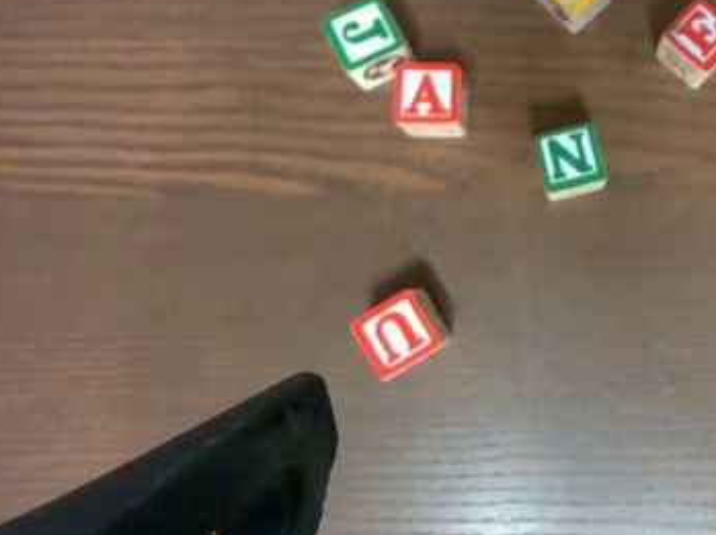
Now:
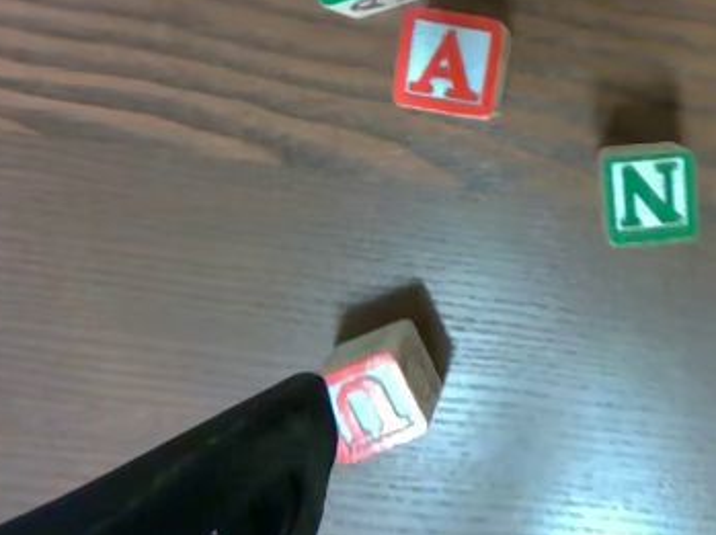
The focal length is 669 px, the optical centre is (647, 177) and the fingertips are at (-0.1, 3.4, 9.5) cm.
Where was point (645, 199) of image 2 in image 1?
[566, 159]
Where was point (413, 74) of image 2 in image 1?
[405, 103]
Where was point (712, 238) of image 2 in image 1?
[627, 196]
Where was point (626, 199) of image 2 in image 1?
[553, 161]
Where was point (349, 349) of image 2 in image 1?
[379, 305]
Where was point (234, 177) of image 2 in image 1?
[295, 207]
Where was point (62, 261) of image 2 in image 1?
[182, 285]
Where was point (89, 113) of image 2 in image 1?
[199, 178]
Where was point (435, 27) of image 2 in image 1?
[416, 73]
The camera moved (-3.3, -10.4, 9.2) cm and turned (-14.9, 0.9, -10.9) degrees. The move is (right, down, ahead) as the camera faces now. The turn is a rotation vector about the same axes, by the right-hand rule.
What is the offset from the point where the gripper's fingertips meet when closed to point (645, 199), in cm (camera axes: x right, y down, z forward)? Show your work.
Match in image 1: (566, 159)
Lens distortion: small
With the camera's turn undone = (566, 159) rotated by (14.9, -0.9, 10.9) degrees = (574, -37)
Disparity in y = -37 - 199 = -236 px
Pixels from centre = -37 - 177 = -214 px
Depth = (focal length × move down - pixels from centre × move ahead) / disparity = (669 × (-10.4) - (-214) × 9.2) / (-236) = (-6957.6 - (-1968.8)) / (-236) = -4988.8 / (-236) = 21.1 cm
Right of the camera = (x - centre x) × depth / focal length = (645 - 647) × 21.1 / 669 = -0.1 cm
Down from the camera = (y - centre y) × depth / focal length = (199 - 177) × 21.1 / 669 = 0.7 cm
From the fingertips = (right, down, depth) - fingertips = (-0.1, 0.7, 21.1) - (-0.1, 3.4, 9.5) = (0.0, -2.7, 11.6) cm
Between the fingers? no
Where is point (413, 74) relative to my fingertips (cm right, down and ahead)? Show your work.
Match in image 1: (405, 103)
Lens distortion: small
With the camera's turn undone = (405, 103) rotated by (14.9, -0.9, 10.9) degrees = (411, -134)
Disparity in y = -134 - 74 = -208 px
Pixels from centre = -134 - 177 = -311 px
Depth = (focal length × move down - pixels from centre × move ahead) / disparity = (669 × (-10.4) - (-311) × 9.2) / (-208) = (-6957.6 - (-2861.2)) / (-208) = -4096.4 / (-208) = 19.7 cm
Right of the camera = (x - centre x) × depth / focal length = (413 - 647) × 19.7 / 669 = -6.9 cm
Down from the camera = (y - centre y) × depth / focal length = (74 - 177) × 19.7 / 669 = -3.0 cm
From the fingertips = (right, down, depth) - fingertips = (-6.9, -3.0, 19.7) - (-0.1, 3.4, 9.5) = (-6.8, -6.4, 10.2) cm
Between the fingers? no
